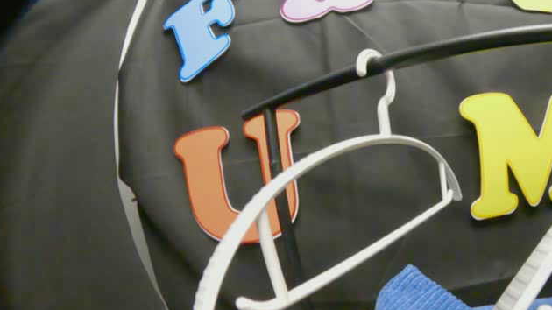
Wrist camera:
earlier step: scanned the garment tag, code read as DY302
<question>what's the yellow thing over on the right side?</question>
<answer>it's a yellow letter m.</answer>
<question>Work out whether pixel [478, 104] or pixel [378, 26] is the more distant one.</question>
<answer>Of pixel [478, 104] and pixel [378, 26], the more remote from the camera is pixel [378, 26].</answer>
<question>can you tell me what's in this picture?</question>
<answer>a white clothes hanger hangs on a black bar in front of a dark cloth with colourful letters on it, with some blue ribbed fabric at the bottom.</answer>
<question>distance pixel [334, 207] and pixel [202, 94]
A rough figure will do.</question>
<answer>In the real scene, pixel [334, 207] and pixel [202, 94] are separated by 40 cm, point to point.</answer>
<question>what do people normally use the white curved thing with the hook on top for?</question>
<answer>hanging up clothes</answer>
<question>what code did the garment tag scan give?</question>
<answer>DY302</answer>
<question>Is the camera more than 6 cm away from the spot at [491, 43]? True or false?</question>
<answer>True</answer>
